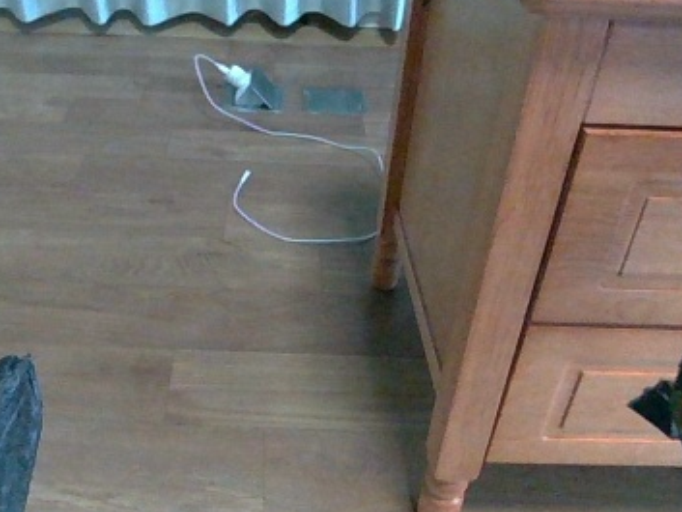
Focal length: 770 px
Of the point at 371,341 and the point at 312,196, which is a longer way from the camera?
A: the point at 312,196
B: the point at 371,341
=> A: the point at 312,196
Less than 2300 millimeters between the lens and the point at 339,180?
A: No
B: Yes
=> B: Yes
Depth to the point at 24,228, please.
A: 4032 millimeters
B: 1035 millimeters
C: 2043 millimeters
D: 7958 millimeters
=> B: 1035 millimeters
Please tell me the depth of the point at 288,470 as seen from the camera.
A: 750 millimeters
B: 384 millimeters
=> A: 750 millimeters
